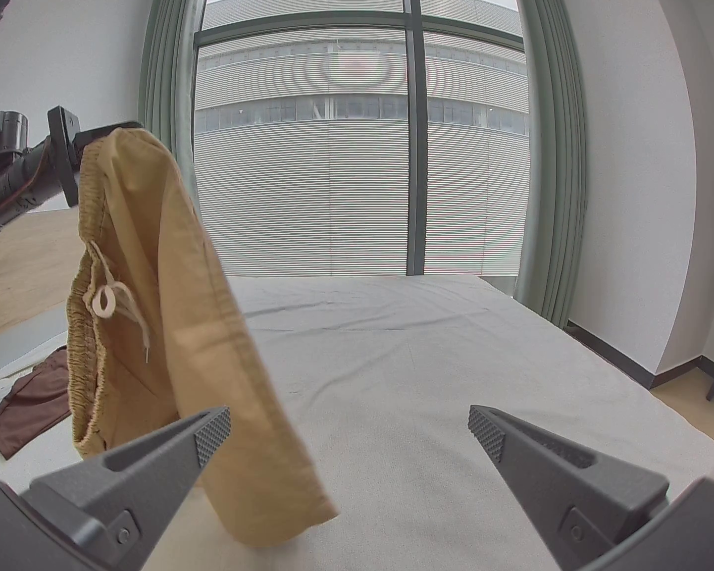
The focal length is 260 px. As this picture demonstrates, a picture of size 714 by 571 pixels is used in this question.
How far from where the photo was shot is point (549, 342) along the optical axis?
0.696 meters

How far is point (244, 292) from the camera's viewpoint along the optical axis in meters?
1.172

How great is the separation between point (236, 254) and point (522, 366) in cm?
155.7

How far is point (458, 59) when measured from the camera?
46.99 inches

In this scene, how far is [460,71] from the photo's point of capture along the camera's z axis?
1211 millimetres

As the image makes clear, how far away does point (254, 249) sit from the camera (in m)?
1.511

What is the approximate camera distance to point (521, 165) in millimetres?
1348

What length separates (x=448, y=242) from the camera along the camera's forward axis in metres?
1.485

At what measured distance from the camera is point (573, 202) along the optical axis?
127.2 cm

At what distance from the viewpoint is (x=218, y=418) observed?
8.3 cm

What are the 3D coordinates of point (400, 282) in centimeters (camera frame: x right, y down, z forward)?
(23.1, -1.6, 134.6)

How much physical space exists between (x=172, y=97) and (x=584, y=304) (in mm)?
2887

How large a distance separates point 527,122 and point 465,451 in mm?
1830

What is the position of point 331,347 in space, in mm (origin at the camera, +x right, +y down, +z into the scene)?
(-74, 177, 714)

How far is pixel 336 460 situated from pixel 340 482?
40 mm

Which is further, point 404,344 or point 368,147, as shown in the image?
point 368,147

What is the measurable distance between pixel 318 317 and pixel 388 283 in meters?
0.545

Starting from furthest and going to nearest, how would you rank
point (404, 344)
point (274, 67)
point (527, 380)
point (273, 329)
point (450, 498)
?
point (274, 67)
point (273, 329)
point (404, 344)
point (527, 380)
point (450, 498)

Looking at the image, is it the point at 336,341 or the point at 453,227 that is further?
the point at 453,227

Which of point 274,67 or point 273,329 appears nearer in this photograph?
point 273,329

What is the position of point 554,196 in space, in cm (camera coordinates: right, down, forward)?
(120.1, -53.3, 127.5)

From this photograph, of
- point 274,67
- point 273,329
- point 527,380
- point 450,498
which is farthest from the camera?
point 274,67

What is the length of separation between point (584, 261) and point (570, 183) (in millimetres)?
513
